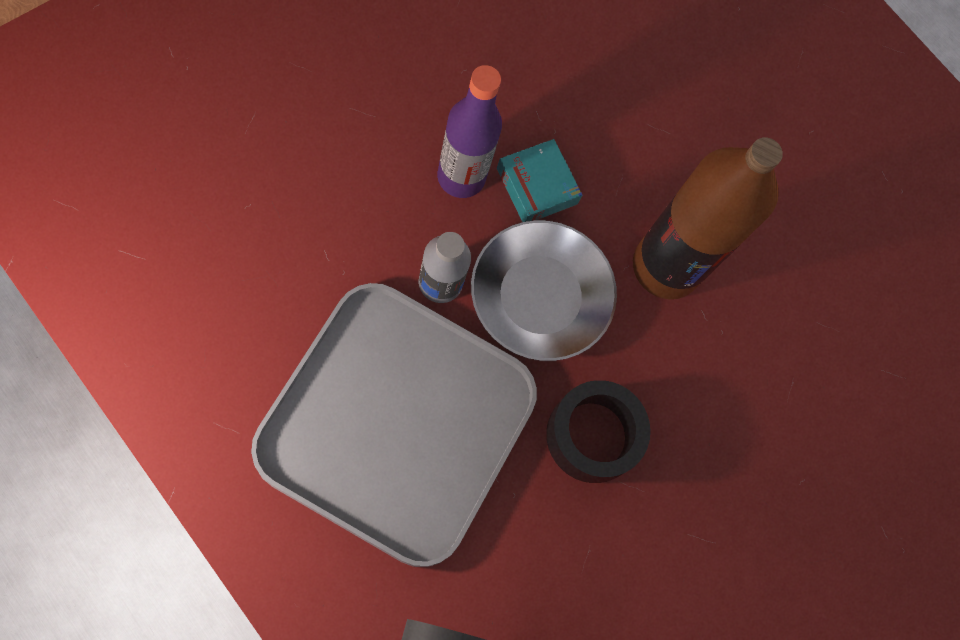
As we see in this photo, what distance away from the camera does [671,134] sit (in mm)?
1300

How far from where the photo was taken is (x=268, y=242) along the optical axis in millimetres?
1191

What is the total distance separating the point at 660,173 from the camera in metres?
1.281

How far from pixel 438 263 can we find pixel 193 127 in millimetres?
364

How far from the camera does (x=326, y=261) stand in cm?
119.3

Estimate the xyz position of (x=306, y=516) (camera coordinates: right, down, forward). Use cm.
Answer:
(-18.9, 21.4, 110.6)

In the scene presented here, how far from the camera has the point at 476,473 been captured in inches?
44.85

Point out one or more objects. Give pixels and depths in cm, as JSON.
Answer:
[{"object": "bottle", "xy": [444, 267], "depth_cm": 110.3}]

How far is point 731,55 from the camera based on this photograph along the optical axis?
134.6 cm

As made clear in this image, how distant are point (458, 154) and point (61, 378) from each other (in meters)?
1.016

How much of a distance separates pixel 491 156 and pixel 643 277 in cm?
23.5

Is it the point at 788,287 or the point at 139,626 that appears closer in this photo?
the point at 788,287

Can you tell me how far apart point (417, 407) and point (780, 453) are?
42.9 cm

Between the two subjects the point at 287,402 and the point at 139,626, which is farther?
the point at 139,626

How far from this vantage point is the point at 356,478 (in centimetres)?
112.1

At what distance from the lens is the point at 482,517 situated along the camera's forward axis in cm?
112.9

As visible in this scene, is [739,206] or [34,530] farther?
[34,530]

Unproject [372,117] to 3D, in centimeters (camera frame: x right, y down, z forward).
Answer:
(-13.3, -25.0, 125.4)
